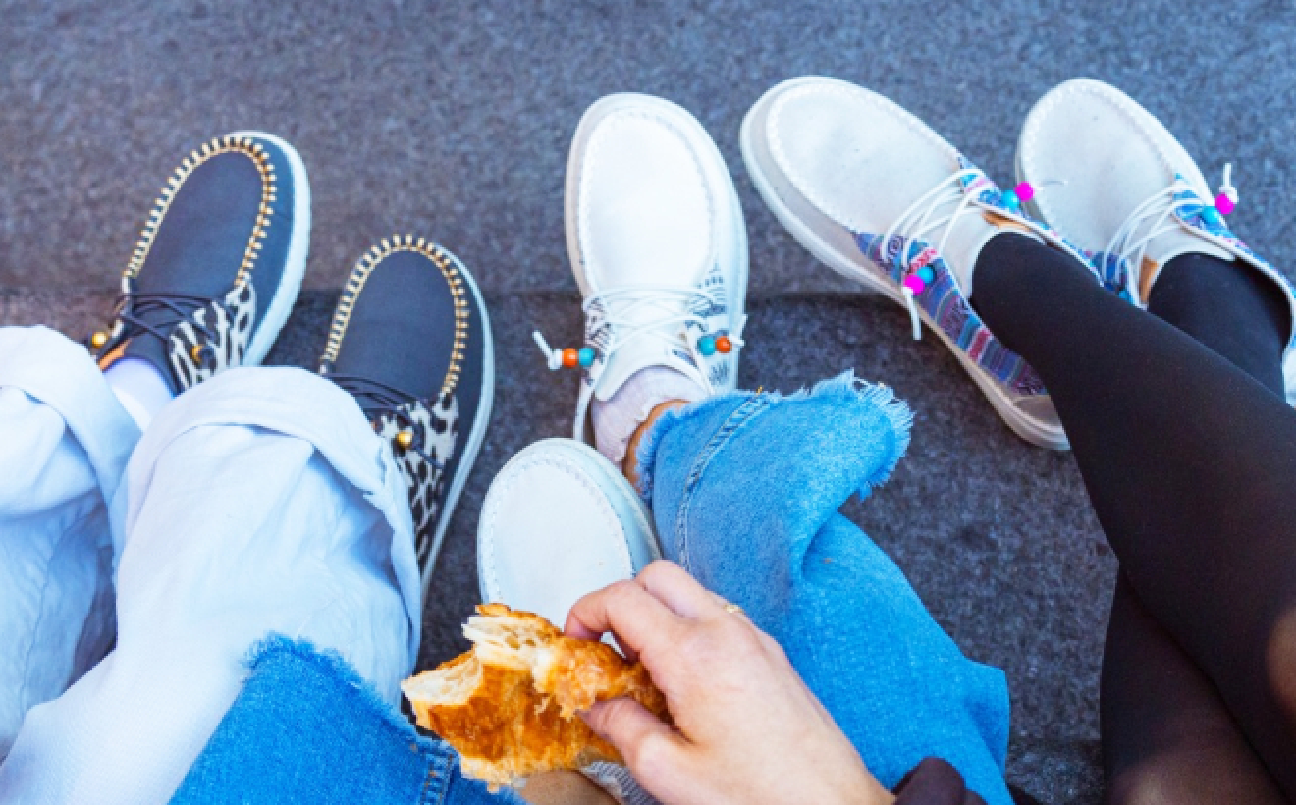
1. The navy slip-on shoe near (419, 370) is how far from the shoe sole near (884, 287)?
About 11.3 inches
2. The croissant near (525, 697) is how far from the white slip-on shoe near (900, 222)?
About 16.3 inches
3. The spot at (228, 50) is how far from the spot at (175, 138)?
About 2.8 inches
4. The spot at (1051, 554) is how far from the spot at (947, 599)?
About 2.7 inches
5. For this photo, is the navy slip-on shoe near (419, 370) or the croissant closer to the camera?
The croissant
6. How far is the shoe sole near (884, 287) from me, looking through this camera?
About 30.3 inches
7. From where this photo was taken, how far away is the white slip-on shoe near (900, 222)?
About 29.9 inches
